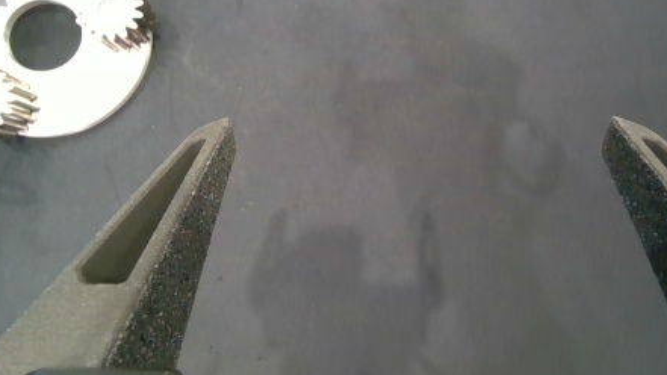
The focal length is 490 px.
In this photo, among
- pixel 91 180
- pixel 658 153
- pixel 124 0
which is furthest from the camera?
pixel 91 180

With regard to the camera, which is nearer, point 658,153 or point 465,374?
point 658,153

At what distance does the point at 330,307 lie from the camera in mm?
339

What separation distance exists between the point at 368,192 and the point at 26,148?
0.23m

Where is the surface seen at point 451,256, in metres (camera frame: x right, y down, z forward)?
(0.083, 0.048, 0.342)

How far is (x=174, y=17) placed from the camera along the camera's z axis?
13.83 inches

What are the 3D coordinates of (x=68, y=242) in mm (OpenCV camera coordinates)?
(-174, 36, 341)

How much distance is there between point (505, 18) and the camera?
0.35m

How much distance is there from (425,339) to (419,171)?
115mm

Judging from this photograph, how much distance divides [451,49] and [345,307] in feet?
0.66

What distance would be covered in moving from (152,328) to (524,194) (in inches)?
12.23

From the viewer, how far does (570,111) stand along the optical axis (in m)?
0.35

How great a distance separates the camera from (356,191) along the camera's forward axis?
344mm

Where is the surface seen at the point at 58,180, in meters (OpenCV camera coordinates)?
(-0.183, -0.005, 0.344)

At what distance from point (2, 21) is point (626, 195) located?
39.3 cm

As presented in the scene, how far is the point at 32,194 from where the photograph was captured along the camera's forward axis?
343 millimetres

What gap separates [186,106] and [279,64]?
0.231 ft

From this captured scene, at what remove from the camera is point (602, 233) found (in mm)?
343

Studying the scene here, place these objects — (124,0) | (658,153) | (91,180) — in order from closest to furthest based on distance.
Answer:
(658,153)
(124,0)
(91,180)

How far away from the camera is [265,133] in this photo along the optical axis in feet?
1.14

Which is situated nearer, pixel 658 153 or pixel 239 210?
pixel 658 153

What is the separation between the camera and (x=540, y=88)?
0.35m
